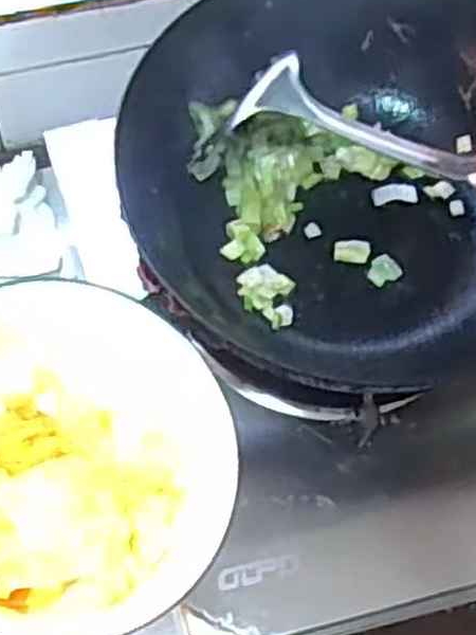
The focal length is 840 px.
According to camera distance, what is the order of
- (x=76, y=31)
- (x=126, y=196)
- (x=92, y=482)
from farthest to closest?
1. (x=76, y=31)
2. (x=126, y=196)
3. (x=92, y=482)

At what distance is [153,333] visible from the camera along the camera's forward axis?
317mm

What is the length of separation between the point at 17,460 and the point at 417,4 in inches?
17.45

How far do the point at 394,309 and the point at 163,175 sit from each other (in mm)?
176

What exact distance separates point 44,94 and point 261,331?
13.08 inches

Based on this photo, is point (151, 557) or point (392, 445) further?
point (392, 445)

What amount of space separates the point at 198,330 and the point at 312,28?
0.255 metres

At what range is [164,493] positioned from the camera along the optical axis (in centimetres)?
32.3

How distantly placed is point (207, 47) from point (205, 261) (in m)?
0.144

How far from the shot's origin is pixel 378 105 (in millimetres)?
620

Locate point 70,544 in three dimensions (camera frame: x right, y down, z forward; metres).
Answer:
(-0.059, 0.080, 0.286)

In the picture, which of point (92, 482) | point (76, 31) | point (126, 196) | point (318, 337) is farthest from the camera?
point (76, 31)

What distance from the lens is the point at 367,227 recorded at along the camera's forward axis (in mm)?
601

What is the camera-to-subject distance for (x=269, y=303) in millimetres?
564

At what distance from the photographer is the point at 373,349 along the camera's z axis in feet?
1.839

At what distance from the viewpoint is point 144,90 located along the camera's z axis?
21.39 inches

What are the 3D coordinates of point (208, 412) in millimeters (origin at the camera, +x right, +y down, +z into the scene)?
(-11, 35, 310)

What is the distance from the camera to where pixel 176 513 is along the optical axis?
31.9cm

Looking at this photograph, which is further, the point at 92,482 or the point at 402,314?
the point at 402,314

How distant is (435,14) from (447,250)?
156mm

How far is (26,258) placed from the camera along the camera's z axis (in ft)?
2.416

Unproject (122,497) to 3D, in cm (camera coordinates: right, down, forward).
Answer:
(-4.3, 6.7, 30.5)

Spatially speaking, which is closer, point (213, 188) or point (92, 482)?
point (92, 482)
